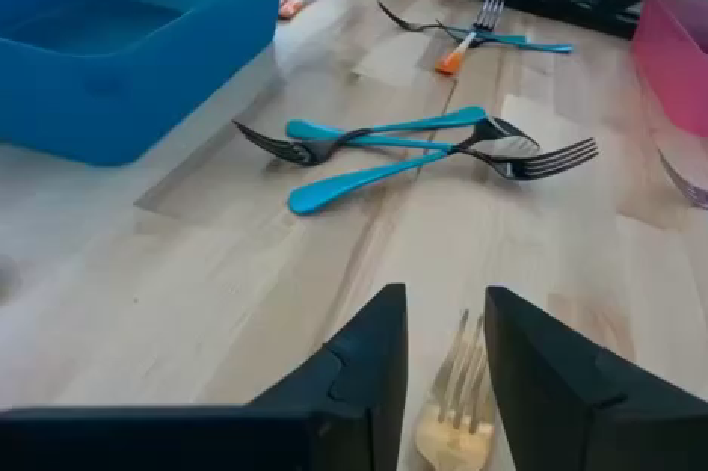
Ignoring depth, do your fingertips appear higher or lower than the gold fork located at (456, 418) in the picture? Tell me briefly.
The fingertips are higher in the picture.
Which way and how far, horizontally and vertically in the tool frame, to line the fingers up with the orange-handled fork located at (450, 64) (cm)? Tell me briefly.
Go 3.3 cm right and 3.7 cm up.
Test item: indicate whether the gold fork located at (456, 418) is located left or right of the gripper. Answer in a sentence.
To reach the gold fork located at (456, 418), the hand has to go right.
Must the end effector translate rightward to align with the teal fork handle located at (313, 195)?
No.
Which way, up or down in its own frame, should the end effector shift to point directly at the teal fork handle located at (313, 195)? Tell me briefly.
The gripper should go down.
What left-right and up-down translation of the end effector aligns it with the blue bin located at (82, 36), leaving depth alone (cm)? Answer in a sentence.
To center the blue bin on the tool axis, the gripper moves 26.6 cm left and 6.1 cm up.
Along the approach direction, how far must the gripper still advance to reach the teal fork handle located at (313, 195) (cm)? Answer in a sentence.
To be level with the teal fork handle located at (313, 195), the gripper must still advance 16.6 cm.
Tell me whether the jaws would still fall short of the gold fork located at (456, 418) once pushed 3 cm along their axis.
Yes.
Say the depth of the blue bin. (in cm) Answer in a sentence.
Seen from the camera, the blue bin lies at a depth of 38.4 cm.
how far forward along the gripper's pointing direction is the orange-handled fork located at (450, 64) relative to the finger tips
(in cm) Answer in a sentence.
The remaining forward travel before the fingers are even with the orange-handled fork located at (450, 64) is 38.5 cm.
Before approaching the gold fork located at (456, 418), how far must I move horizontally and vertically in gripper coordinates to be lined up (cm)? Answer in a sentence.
It's 1.1 cm right and 8.3 cm down in the gripper's frame.
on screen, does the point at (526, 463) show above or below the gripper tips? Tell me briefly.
The point at (526, 463) appears below the gripper tips in the image.
